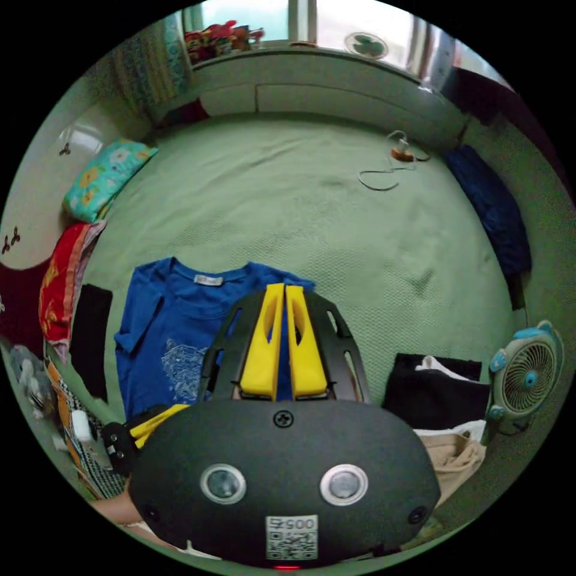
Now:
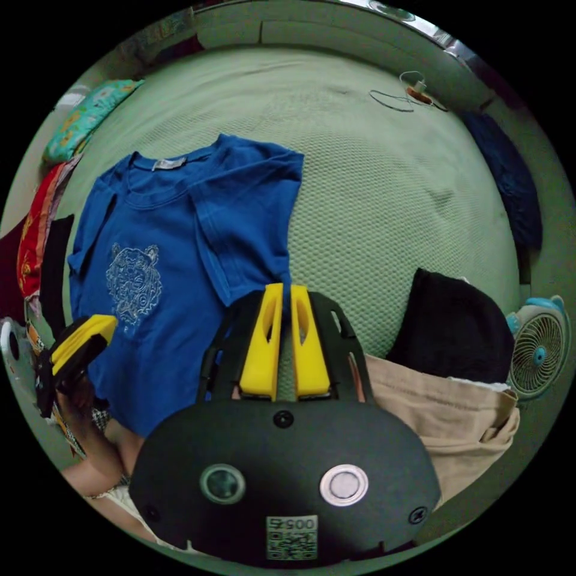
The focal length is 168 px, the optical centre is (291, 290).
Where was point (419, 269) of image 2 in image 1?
[398, 353]
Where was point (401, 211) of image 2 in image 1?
[385, 310]
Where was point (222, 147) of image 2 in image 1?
[253, 275]
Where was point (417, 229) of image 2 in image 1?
[398, 321]
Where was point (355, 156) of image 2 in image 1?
[350, 269]
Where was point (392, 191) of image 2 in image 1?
[379, 294]
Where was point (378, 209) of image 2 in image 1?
[367, 314]
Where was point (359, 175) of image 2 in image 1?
[353, 288]
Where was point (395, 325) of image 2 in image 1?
[381, 394]
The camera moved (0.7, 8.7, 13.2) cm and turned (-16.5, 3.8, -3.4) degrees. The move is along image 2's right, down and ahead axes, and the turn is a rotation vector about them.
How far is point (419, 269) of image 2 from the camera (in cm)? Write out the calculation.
Match in image 1: (398, 353)
Lens distortion: too large to triangulate
Depth ~ 21.4 cm
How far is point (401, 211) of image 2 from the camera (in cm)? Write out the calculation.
Match in image 1: (385, 310)
Lens distortion: too large to triangulate
Depth ~ 22.6 cm
